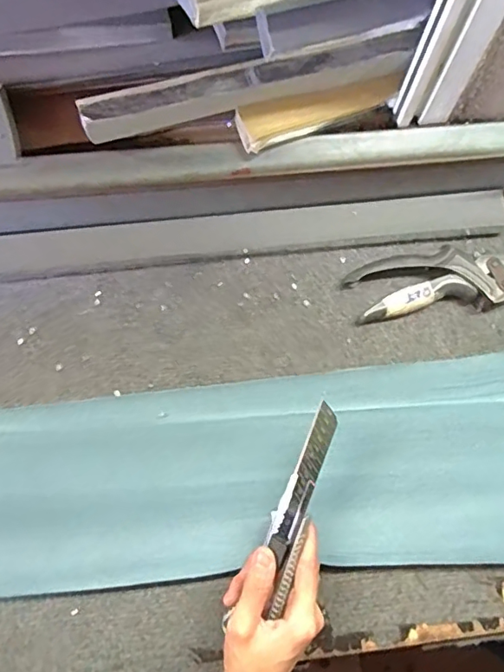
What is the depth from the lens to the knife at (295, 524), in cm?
38.4
